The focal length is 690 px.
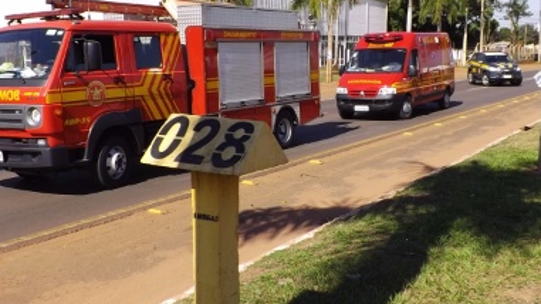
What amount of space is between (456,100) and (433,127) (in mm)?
8986

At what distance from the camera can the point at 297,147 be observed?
14.0m

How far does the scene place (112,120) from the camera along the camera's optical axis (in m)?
9.64

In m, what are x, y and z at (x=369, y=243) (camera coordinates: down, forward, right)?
(0.84, 6.39, 0.91)

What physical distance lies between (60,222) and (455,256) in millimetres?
4519

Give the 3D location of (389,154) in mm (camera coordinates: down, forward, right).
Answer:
(37, 12716, 2191)

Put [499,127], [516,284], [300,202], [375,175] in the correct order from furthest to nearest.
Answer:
1. [499,127]
2. [375,175]
3. [300,202]
4. [516,284]

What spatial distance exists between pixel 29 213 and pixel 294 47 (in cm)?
695

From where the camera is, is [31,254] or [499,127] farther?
[499,127]

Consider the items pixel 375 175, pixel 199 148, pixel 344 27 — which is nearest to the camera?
pixel 199 148

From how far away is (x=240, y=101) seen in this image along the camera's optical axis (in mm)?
12252

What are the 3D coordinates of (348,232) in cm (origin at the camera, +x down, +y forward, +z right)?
(79, 684, 77)

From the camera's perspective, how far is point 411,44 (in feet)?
61.7

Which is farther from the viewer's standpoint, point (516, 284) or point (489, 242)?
point (489, 242)

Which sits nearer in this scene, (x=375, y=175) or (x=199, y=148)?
(x=199, y=148)

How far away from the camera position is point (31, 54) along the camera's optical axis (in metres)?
9.23

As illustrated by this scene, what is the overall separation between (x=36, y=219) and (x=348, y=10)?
39.9 m

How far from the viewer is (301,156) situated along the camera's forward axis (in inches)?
494

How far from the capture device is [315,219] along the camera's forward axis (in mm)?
7991

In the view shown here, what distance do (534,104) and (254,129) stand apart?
21888 mm

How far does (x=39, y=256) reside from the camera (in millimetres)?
6785

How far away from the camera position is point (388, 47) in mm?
18978

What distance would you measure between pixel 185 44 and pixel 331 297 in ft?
23.1
